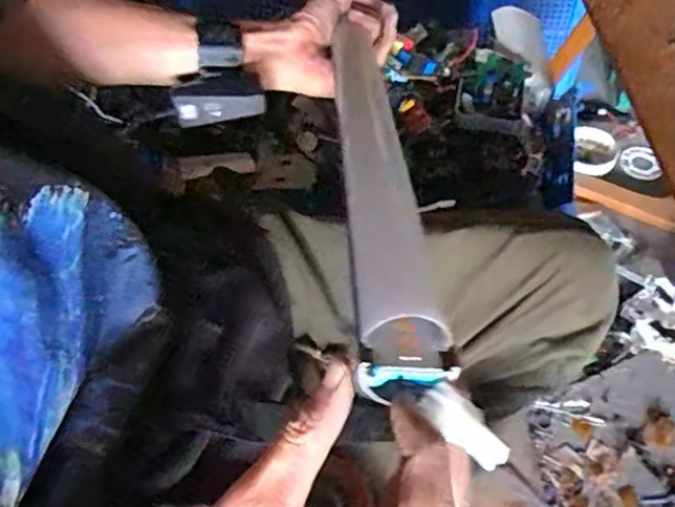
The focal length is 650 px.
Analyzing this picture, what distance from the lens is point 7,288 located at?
313mm

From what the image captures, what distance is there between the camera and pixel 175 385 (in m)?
0.432

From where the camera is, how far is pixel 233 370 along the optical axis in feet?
1.584

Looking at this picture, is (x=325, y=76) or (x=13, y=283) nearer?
(x=13, y=283)

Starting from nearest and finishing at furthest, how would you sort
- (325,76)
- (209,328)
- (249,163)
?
1. (209,328)
2. (325,76)
3. (249,163)

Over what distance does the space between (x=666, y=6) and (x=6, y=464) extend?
0.596m

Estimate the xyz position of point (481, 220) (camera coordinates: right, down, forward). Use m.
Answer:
(0.138, -0.031, 0.610)

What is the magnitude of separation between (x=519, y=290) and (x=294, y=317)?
20.6 cm

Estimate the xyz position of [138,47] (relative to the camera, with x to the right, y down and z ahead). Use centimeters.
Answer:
(-15.0, -15.6, 50.1)

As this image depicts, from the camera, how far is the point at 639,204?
131.3 centimetres

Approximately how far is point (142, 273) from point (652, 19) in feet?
1.542

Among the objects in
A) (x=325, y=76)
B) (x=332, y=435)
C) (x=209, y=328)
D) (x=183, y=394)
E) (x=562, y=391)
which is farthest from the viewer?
(x=562, y=391)

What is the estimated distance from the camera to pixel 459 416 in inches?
9.40

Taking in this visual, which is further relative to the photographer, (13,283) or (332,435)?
(13,283)

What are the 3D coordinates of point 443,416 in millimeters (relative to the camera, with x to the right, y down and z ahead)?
(40, 61, 240)

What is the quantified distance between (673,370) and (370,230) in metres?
0.991

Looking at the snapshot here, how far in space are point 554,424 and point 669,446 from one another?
0.182 metres

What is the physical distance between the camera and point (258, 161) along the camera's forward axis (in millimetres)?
881

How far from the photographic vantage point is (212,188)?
2.841 feet

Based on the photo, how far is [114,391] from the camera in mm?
400

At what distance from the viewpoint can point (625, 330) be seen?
1.137m

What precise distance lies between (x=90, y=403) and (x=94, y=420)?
10 millimetres
